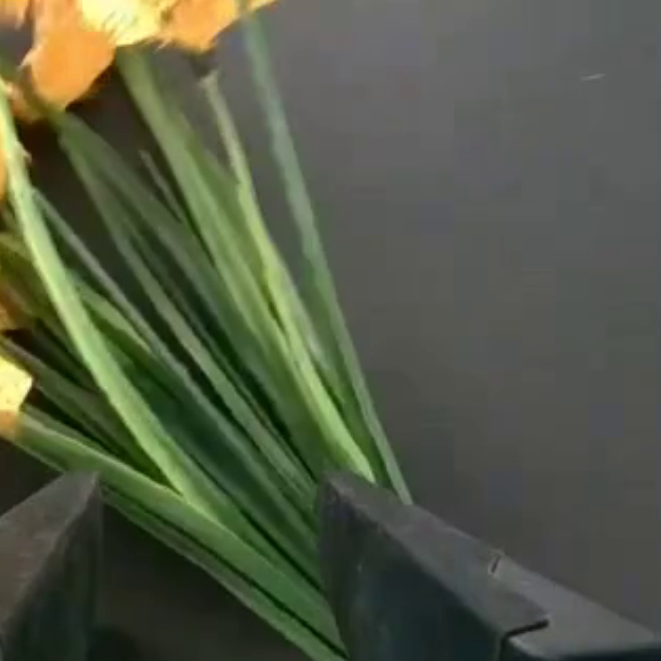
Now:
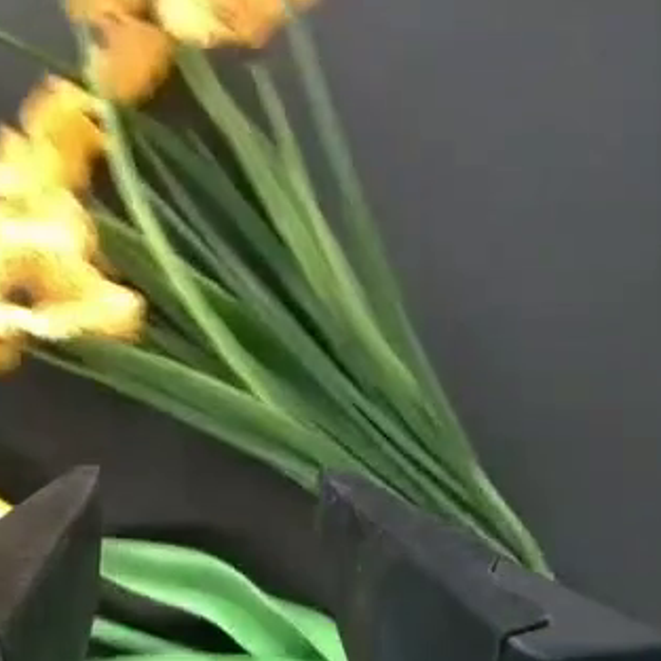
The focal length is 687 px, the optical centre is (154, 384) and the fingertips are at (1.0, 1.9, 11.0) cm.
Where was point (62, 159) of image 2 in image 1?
out of view
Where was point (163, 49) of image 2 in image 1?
[104, 48]
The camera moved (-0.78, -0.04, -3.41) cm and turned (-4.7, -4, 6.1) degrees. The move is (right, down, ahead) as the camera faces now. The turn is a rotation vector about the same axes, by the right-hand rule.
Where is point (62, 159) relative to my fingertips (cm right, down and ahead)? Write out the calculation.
In image 1: out of view, so can't triangulate
Depth by eye ≈ 14.0 cm
Right of the camera = (x - centre x) * depth / focal length = (62 - 154) * 14.0 / 687 = -1.9 cm
Down from the camera = (y - centre y) * depth / focal length = (159 - 384) * 14.0 / 687 = -4.6 cm
From the fingertips = (right, down, depth) - fingertips = (-1.9, -4.6, 14.0) - (1.0, 1.9, 11.0) = (-2.9, -6.5, 3.0) cm
Between the fingers? no
